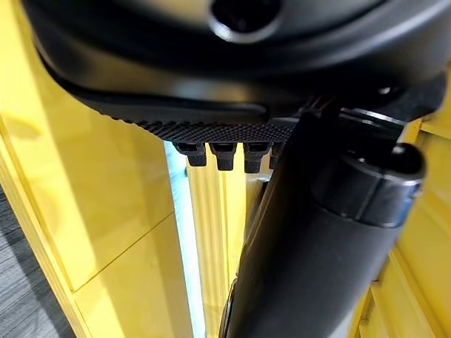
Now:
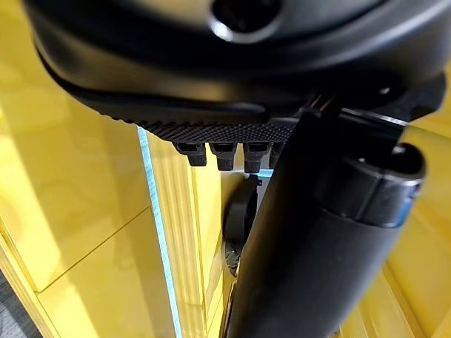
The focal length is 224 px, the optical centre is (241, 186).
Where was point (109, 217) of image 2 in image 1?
[137, 222]
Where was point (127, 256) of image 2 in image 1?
[152, 259]
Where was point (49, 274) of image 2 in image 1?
[83, 274]
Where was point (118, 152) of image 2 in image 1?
[147, 160]
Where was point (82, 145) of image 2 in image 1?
[116, 154]
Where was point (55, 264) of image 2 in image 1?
[89, 264]
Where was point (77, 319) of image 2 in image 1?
[106, 317]
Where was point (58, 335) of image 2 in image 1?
[89, 332]
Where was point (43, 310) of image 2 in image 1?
[77, 307]
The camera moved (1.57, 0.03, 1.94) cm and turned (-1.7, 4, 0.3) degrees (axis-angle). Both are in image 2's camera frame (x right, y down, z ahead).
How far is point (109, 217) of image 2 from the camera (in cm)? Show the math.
Match in image 1: (137, 222)
Lens distortion: small
With the camera's turn undone = (137, 222) rotated by (1.7, -4, -0.3) degrees = (118, 217)
Disparity in x = 118 - 109 = 9 px, too small to triangulate
Depth: about 66.4 cm
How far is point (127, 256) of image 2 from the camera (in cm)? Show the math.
Match in image 1: (152, 259)
Lens distortion: small
With the camera's turn undone = (152, 259) rotated by (1.7, -4, -0.3) degrees = (135, 254)
Disparity in x = 135 - 127 = 8 px, too small to triangulate
Depth: about 74.7 cm
